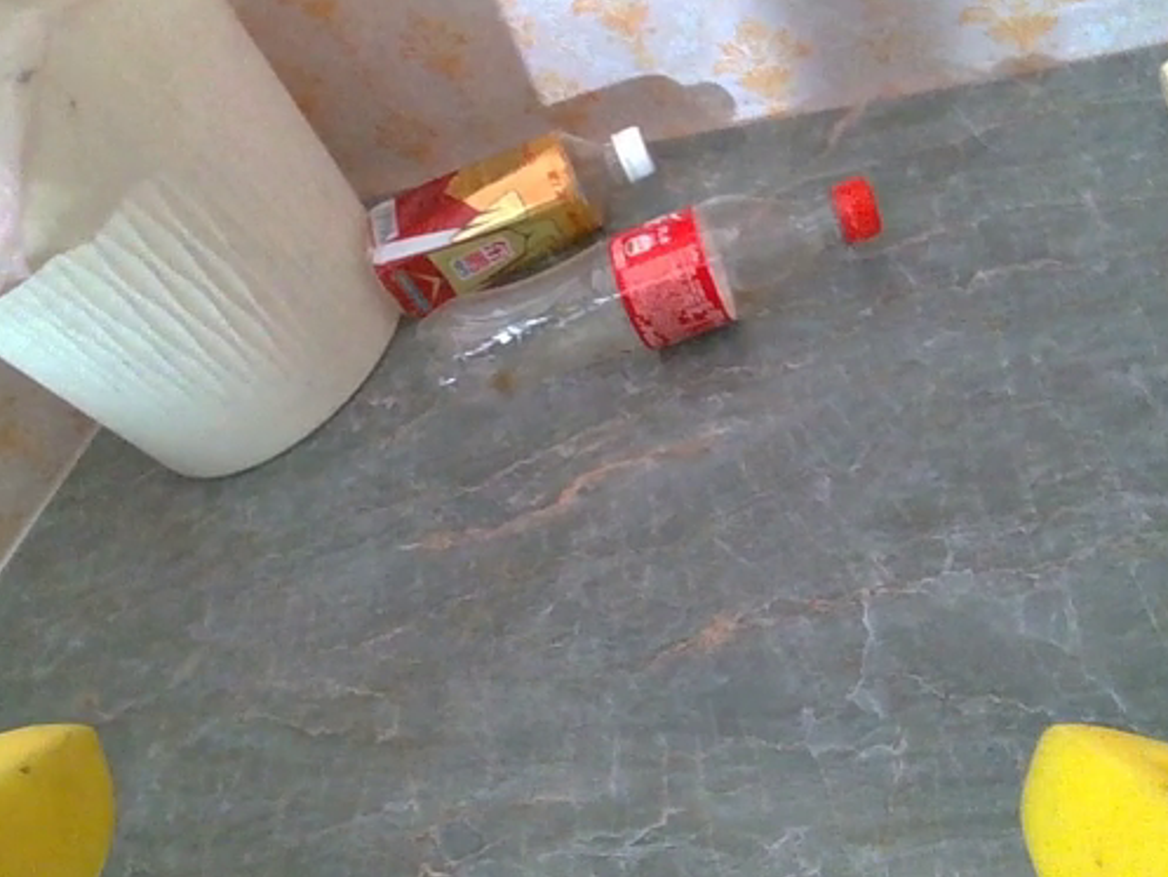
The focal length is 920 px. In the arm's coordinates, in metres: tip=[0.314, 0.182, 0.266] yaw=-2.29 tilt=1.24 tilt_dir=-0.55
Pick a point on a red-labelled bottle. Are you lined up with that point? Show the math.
Red-labelled bottle: pixel (673, 278)
Going straight down, the gripper lands: below the image
Gap right in the image ≈ -0.035 m
Gap up in the image ≈ 0.313 m
Image right, in the arm's axes = (cos(yaw), sin(yaw)) = (cos(-2.29), sin(-2.29)) = (-0.659, -0.752)
Image up, in the arm's axes = (-sin(yaw), cos(yaw)) = (0.752, -0.659)
Move = gap right × image right + gap up × image up = -0.035 × (-0.659, -0.752) + 0.313 × (0.752, -0.659) = (0.258, -0.180) m
New position = tip + move = (0.314, 0.182) + (0.258, -0.180) = (0.572, 0.002) m
Distance to move = √(0.258² + (-0.180)²) = 0.315 m
Lined up (within 0.02 m)? 0.315 ≥ 0.02, so no
